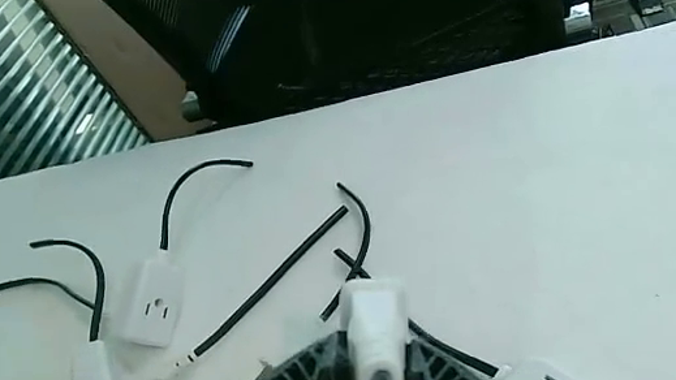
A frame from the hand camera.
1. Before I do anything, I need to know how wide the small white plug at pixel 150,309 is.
roughly 0.034 meters
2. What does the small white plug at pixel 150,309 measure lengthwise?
roughly 0.054 meters
